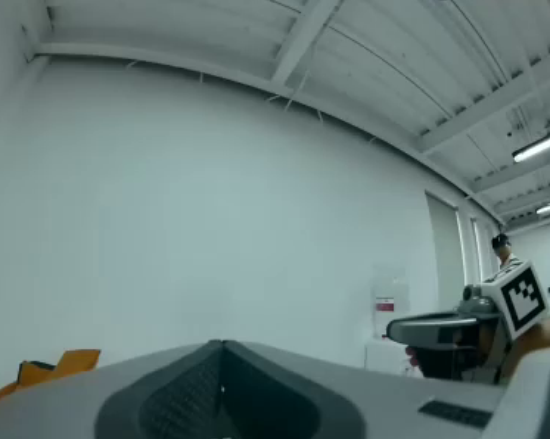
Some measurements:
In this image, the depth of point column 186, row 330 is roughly 1.01 m.
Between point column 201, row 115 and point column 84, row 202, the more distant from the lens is point column 201, row 115.
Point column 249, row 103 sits 1.69 m from the camera.
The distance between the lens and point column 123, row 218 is 1.01 m.
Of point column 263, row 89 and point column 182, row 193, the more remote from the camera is point column 263, row 89.
